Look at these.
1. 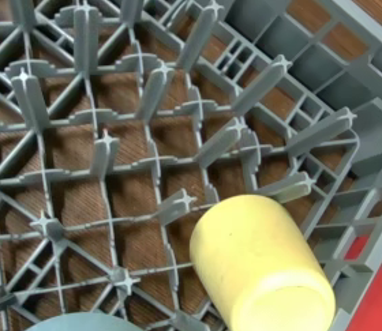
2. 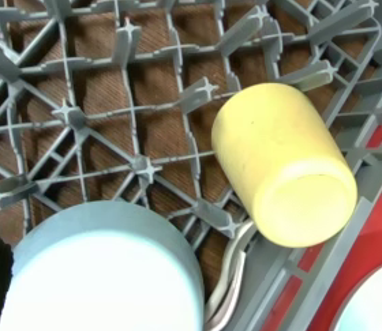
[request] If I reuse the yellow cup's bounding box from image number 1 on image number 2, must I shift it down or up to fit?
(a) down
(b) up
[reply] (b) up
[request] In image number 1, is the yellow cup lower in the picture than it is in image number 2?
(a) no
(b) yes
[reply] (b) yes
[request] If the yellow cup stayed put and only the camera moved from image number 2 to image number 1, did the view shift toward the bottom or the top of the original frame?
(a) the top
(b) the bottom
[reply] (a) the top
